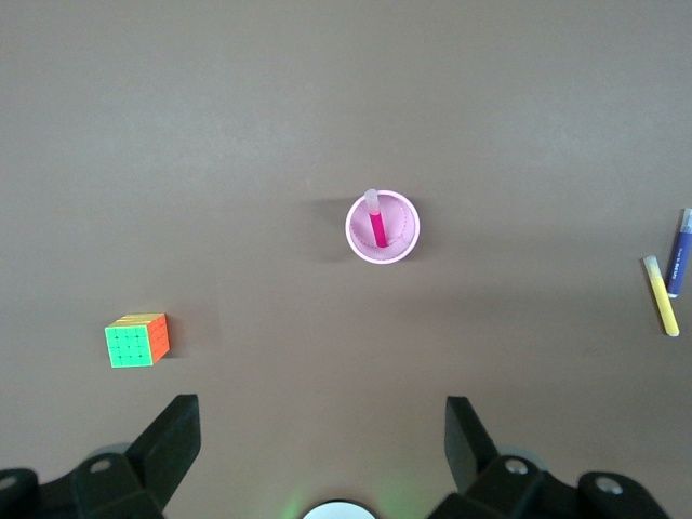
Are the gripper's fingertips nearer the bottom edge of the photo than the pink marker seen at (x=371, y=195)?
Yes.
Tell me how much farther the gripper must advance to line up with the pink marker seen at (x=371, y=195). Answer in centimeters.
33.8 centimeters.
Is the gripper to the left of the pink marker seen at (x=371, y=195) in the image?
Yes.
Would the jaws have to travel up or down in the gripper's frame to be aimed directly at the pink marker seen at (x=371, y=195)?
Up.
